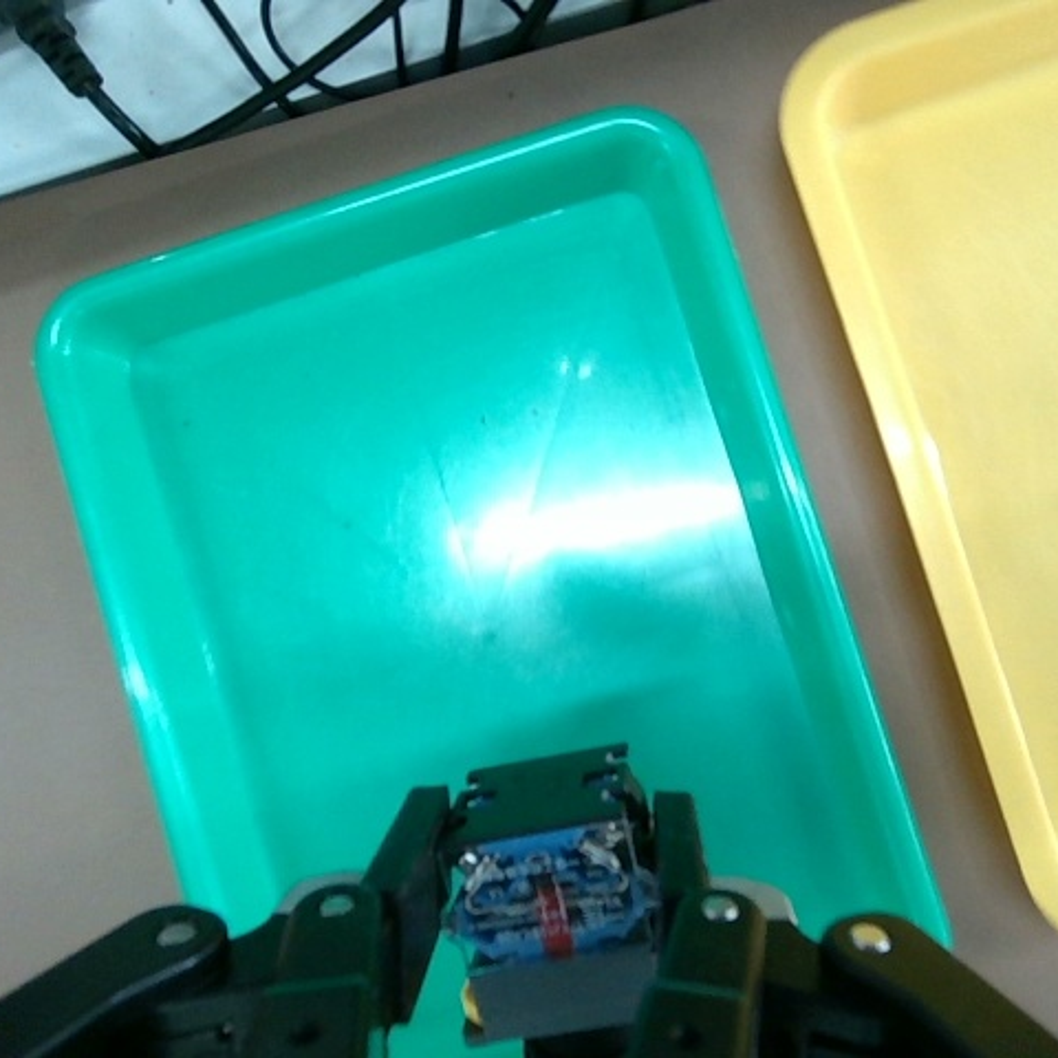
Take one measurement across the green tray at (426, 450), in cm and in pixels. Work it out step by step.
Actual span ≈ 24.9 cm
Opposite edges: (137, 728), (811, 514)
Span in pixels = √((811 − 137)² + (728 − 514)²) = 707 px
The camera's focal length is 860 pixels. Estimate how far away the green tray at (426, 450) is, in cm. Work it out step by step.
Distance from the camera = focal length × actual span / span in pixels = 860 × 24.9 / 707 = 30.3 cm
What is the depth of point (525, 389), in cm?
32.2
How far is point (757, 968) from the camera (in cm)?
10.4
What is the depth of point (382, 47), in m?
0.330
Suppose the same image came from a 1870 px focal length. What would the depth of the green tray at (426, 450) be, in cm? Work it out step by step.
Distance from the camera = focal length × actual span / span in pixels = 1870 × 24.9 / 707 = 65.9 cm
